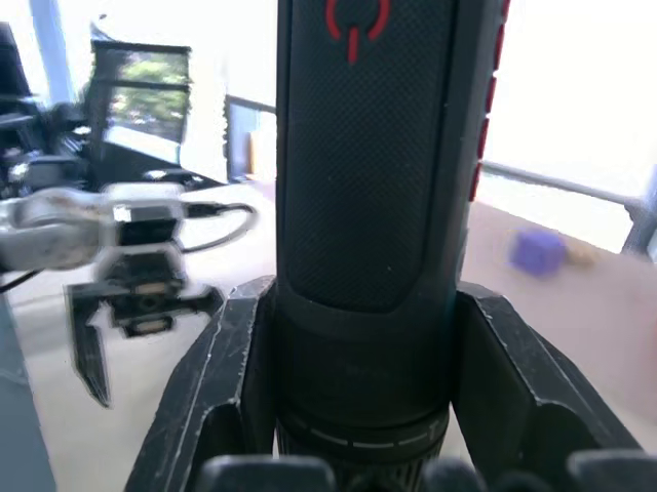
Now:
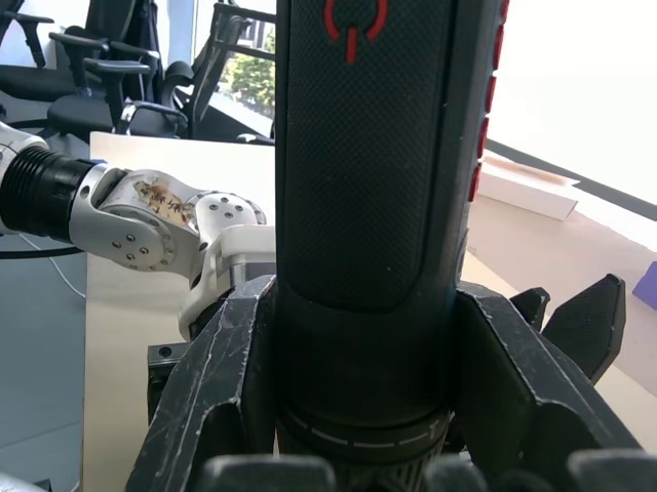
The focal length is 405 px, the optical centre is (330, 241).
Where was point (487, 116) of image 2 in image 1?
on the gripper
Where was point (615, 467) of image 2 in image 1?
on the gripper
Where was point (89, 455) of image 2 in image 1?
out of view
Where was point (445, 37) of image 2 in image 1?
on the gripper
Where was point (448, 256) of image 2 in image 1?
on the gripper
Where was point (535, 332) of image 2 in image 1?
on the gripper
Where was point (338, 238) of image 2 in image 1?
on the gripper
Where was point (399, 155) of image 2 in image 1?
on the gripper
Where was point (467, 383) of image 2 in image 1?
on the gripper
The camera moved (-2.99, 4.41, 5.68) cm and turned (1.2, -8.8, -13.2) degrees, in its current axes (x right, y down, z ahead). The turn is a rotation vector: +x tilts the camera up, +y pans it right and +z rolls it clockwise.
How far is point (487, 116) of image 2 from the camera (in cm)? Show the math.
Match in image 1: it moves with the camera, so can't triangulate
Depth by eye ≈ 6.5 cm
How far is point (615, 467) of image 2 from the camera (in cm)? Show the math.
Match in image 1: it moves with the camera, so can't triangulate
Depth by eye ≈ 4.7 cm
